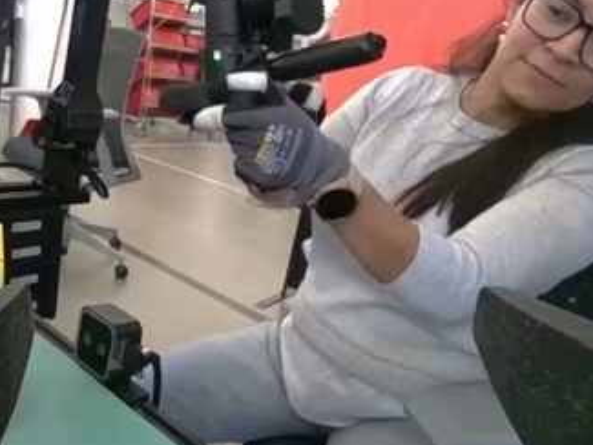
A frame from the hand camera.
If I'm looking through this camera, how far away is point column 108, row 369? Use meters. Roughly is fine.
0.42 m

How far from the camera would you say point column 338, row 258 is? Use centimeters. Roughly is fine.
68 cm

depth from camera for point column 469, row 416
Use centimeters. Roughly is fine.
62 cm

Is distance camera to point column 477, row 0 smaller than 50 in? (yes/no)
No

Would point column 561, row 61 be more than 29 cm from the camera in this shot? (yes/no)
Yes

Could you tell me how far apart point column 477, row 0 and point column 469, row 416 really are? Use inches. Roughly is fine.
51 in

